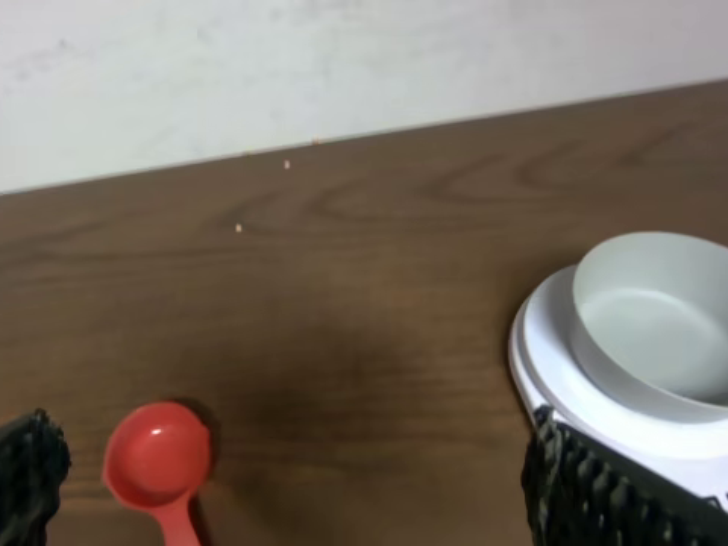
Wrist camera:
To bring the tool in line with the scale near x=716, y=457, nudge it right.
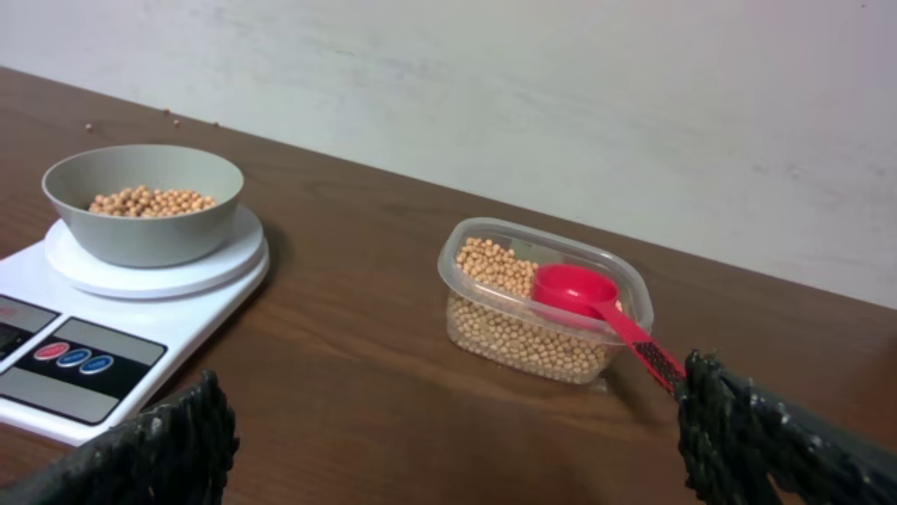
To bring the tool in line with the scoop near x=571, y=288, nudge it right.
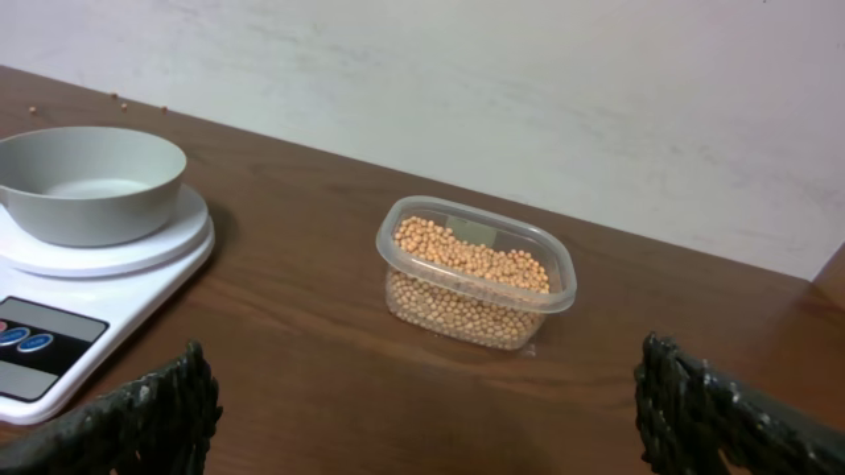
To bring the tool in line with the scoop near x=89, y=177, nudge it left.
